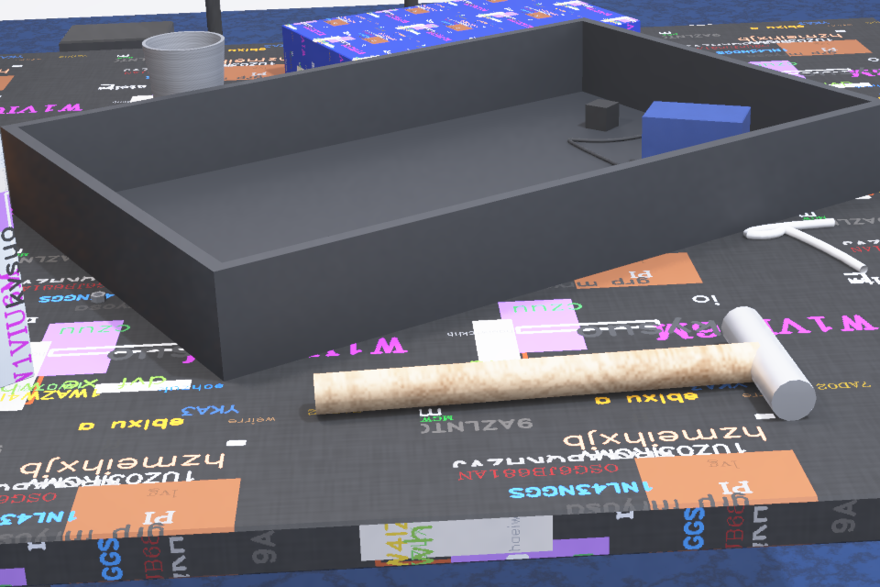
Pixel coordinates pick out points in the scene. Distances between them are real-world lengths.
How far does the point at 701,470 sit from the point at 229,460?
26.7cm

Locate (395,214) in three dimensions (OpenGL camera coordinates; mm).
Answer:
(-36, 64, -1273)

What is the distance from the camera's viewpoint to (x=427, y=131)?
1483mm

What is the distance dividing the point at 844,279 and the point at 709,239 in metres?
0.12

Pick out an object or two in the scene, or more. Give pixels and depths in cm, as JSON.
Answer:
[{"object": "cube", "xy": [601, 115], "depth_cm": 146.1}]

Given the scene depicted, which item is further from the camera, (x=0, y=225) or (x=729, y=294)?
(x=729, y=294)

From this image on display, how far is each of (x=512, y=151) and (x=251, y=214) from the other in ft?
0.86

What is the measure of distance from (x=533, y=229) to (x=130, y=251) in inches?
11.04

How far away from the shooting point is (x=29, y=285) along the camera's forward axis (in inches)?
45.80

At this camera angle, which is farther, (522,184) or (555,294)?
(522,184)

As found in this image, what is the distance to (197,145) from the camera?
1.38 meters

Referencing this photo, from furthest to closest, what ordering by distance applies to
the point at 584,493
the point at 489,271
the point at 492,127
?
the point at 492,127
the point at 489,271
the point at 584,493

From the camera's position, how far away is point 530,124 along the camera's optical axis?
149.4 cm

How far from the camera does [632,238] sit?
3.801ft

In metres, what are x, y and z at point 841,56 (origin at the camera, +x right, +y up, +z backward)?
(0.433, 0.256, -1.703)

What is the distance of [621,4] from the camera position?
18.368ft

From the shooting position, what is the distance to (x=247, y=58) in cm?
177.9

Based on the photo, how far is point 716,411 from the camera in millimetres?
943
